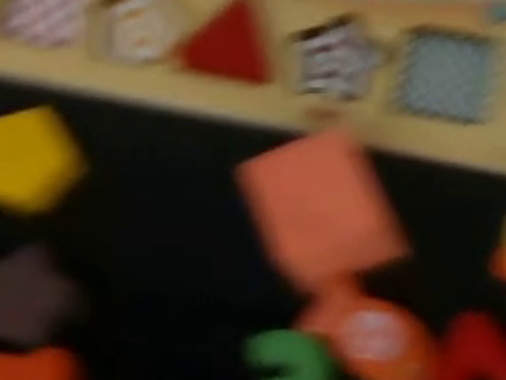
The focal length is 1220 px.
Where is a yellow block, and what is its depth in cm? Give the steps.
Location: (23, 163)
Edges: (5, 117), (31, 211)
Apparent span = sqrt((31 - 5)^2 + (211 - 117)^2) = 98 px
Actual span ≈ 3.3 cm
Distance from the camera = focal length * actual span / apparent span = 1220 * 3.3 / 98 = 41.1 cm
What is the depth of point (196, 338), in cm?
36.9
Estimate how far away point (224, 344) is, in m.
0.37
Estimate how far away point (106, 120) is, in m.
0.40
